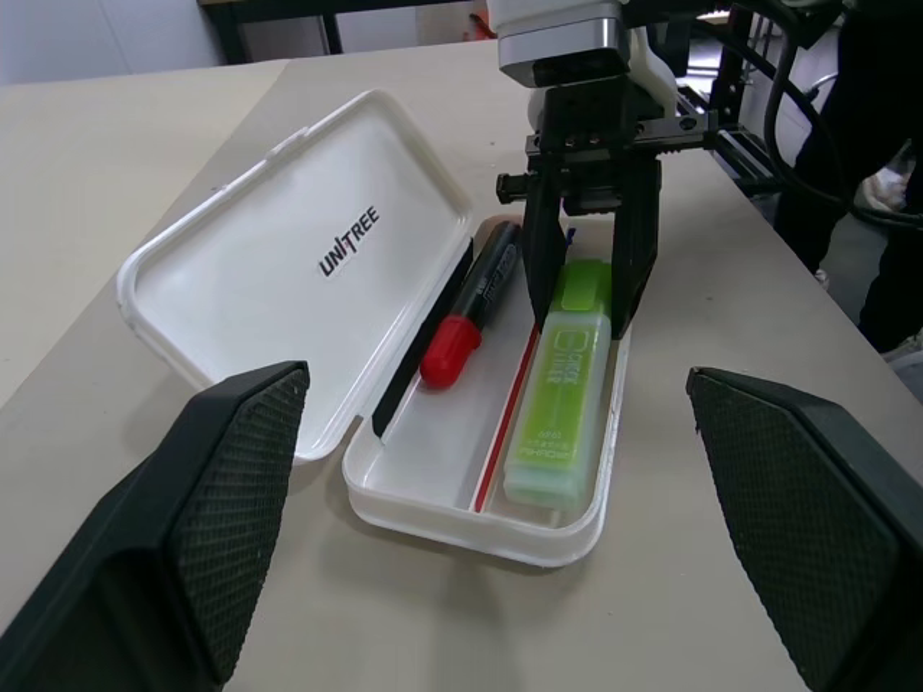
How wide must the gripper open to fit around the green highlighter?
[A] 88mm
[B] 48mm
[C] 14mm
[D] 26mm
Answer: D
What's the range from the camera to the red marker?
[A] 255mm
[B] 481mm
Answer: A
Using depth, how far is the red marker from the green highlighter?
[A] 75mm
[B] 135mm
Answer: A
